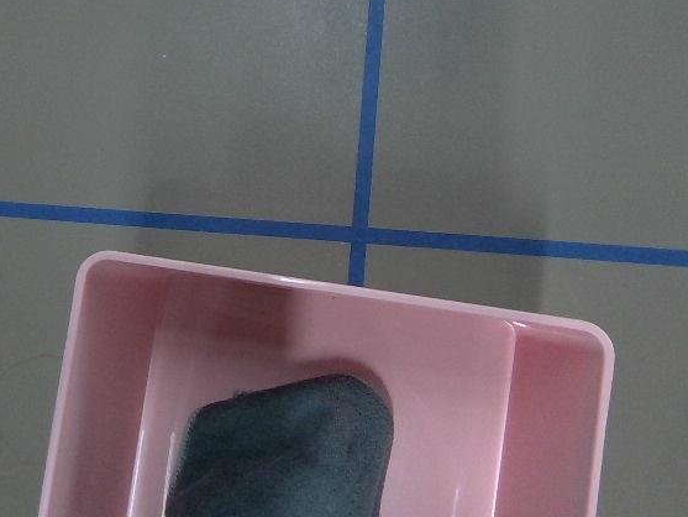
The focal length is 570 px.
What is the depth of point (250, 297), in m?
0.36
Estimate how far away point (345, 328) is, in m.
0.36
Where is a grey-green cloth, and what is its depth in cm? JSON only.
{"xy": [298, 449], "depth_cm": 31.6}
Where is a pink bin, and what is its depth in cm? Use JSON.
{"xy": [498, 393], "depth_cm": 34.8}
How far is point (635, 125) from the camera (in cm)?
35.4
